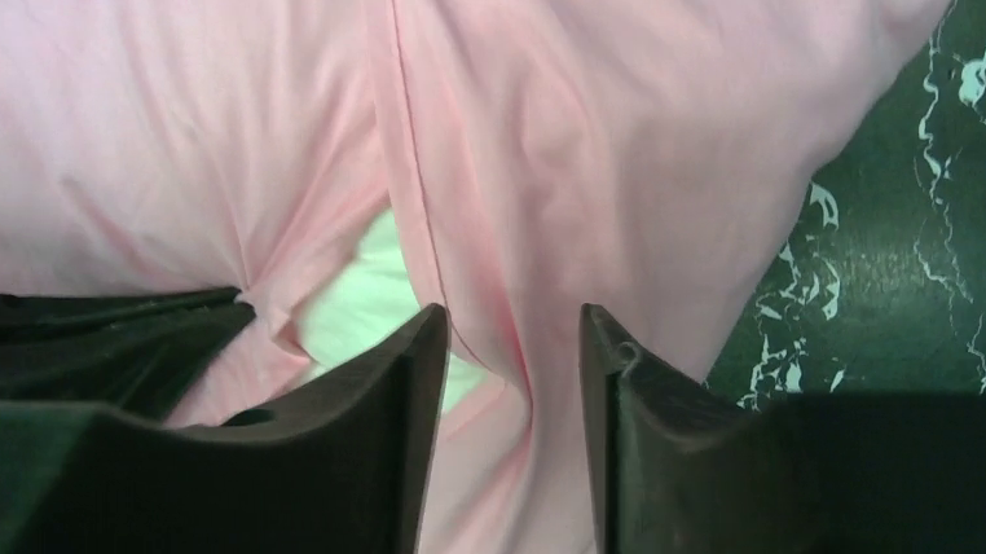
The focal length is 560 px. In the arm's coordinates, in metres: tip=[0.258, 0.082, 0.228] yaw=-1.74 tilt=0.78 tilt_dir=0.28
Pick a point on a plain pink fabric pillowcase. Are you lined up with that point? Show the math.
Plain pink fabric pillowcase: at (586, 93)
Spot straight below the gripper: (566, 278)
Gap right in the picture ≈ 0.007 m
Gap up in the picture ≈ 0.060 m
Picture right, in the arm's axes = (cos(yaw), sin(yaw)) = (cos(-1.74), sin(-1.74)) = (-0.168, -0.986)
Picture up, in the arm's axes = (-sin(yaw), cos(yaw)) = (0.986, -0.168)
Move = gap right × picture right + gap up × picture up = 0.007 × (-0.168, -0.986) + 0.060 × (0.986, -0.168) = (0.058, -0.017) m
New position = tip + move = (0.258, 0.082) + (0.058, -0.017) = (0.316, 0.065) m
Length of the move = √(0.058² + (-0.017)²) = 0.060 m
Lined up (within 0.02 m)? 0.060 ≥ 0.02, so no
